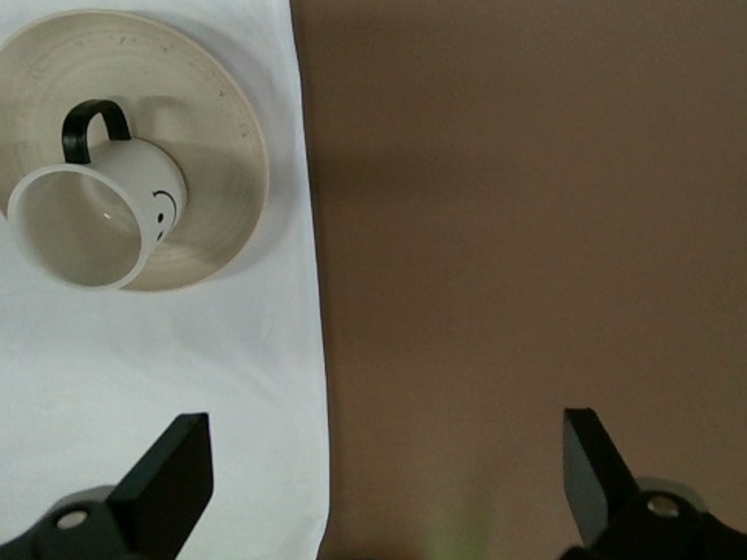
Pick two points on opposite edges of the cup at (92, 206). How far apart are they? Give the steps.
Physical size ~ 11.7 cm
Edges: (45, 270), (143, 140)
Size in the image = sqrt((143 - 45)**2 + (270 - 140)**2) = 163 px
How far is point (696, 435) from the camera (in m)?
0.57
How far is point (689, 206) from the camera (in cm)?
48.7
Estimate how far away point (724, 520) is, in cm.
60.7
